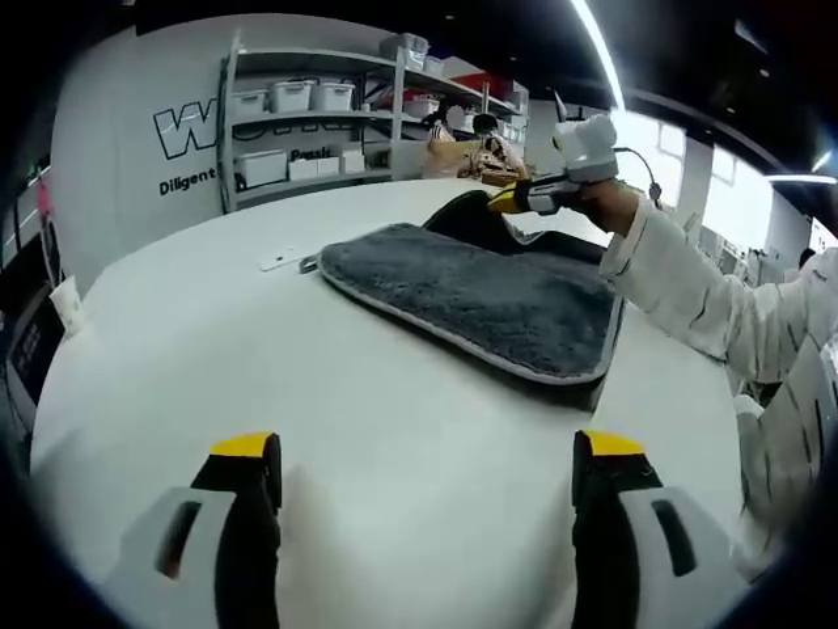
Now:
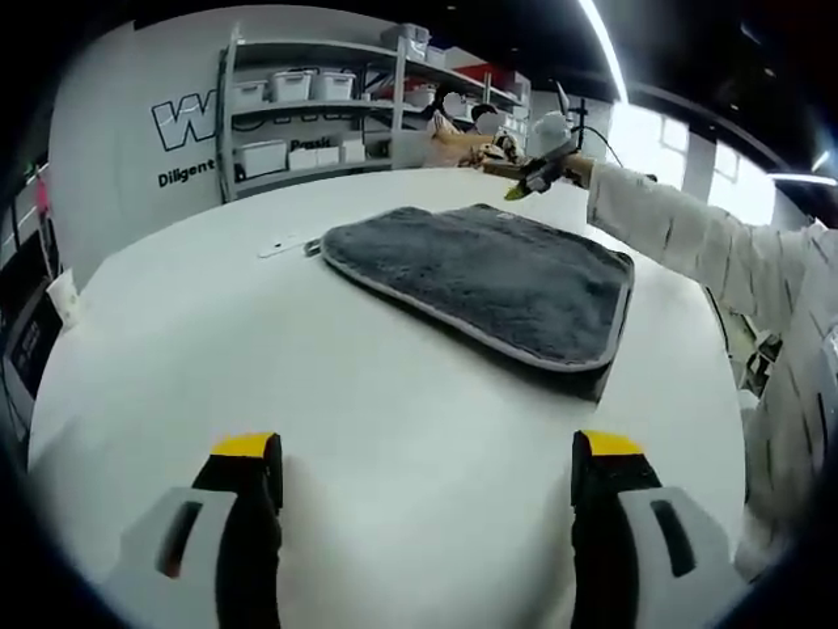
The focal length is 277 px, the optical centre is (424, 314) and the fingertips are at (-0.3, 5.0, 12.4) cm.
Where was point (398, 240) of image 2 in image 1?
[395, 256]
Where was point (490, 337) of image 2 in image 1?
[488, 353]
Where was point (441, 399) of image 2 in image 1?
[441, 411]
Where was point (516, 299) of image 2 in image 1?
[513, 314]
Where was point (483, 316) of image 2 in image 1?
[481, 332]
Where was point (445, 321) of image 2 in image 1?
[444, 338]
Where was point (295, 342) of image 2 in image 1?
[295, 356]
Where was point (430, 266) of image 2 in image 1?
[427, 283]
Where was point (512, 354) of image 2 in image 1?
[510, 369]
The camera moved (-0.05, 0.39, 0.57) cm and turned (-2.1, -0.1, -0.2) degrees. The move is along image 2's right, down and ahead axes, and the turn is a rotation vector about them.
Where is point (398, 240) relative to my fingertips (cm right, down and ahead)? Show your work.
Same point in image 1: (395, 256)
Lens distortion: small
Without the rotation = (395, 256) rotated by (2.1, 0.1, 0.2) degrees = (395, 245)
Parallax in y = 245 - 240 = 5 px, too small to triangulate
Depth by eye: about 30.8 cm
Right of the camera: about -2.9 cm
Down from the camera: about -8.5 cm
From the fingertips = (right, down, depth) - fingertips = (-2.9, -8.5, 30.8) - (-0.3, 5.0, 12.4) = (-2.6, -13.5, 18.4) cm
Would the fingertips close on that exact spot? no
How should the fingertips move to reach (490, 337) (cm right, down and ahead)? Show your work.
Same point in image 1: (488, 353)
Lens distortion: small
Without the rotation = (488, 353) rotated by (2.1, 0.1, 0.2) degrees = (488, 343)
Parallax in y = 343 - 337 = 6 px, too small to triangulate
Depth by eye: about 18.5 cm
Right of the camera = (x - centre x) * depth / focal length = (490 - 424) * 18.5 / 277 = 4.4 cm
Down from the camera = (y - centre y) * depth / focal length = (337 - 314) * 18.5 / 277 = 1.5 cm
From the fingertips = (right, down, depth) - fingertips = (4.4, 1.5, 18.5) - (-0.3, 5.0, 12.4) = (4.7, -3.5, 6.1) cm
Would the fingertips close on that exact spot? no
